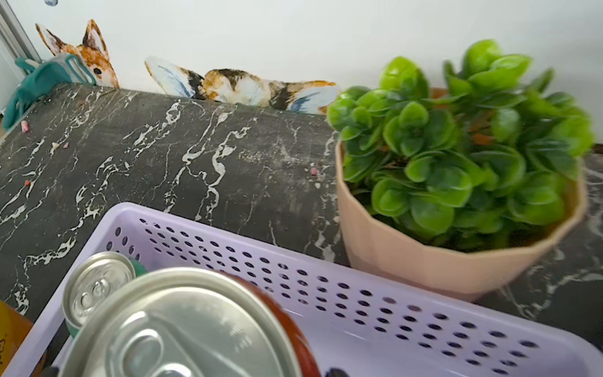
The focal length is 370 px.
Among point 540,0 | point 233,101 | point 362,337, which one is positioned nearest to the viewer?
point 362,337

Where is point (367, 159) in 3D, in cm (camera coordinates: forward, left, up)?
(26.6, -3.9, 1.8)

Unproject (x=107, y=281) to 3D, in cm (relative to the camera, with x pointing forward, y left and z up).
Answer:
(23.3, 13.2, -6.1)

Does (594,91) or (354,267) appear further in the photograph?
(594,91)

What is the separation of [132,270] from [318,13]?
1.069ft

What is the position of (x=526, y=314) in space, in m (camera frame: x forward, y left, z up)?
(0.351, -0.164, -0.090)

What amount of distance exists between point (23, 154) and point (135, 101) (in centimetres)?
18.7

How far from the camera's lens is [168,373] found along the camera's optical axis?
0.075 m

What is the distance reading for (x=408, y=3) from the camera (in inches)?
15.72

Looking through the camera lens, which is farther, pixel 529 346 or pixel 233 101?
pixel 233 101

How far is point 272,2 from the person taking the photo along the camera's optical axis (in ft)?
1.389

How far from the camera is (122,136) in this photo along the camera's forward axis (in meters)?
0.486

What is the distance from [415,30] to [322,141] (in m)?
0.140

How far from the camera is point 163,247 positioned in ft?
1.136

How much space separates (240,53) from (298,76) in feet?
0.267

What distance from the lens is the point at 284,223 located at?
400 millimetres

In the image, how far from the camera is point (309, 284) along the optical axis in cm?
30.0

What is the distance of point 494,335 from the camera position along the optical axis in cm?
27.3

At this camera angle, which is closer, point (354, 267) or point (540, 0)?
point (354, 267)

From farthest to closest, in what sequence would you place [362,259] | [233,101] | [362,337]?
[233,101] > [362,337] > [362,259]

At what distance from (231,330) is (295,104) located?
462 millimetres

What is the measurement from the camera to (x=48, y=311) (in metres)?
0.253

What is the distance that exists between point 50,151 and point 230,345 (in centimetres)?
53.3
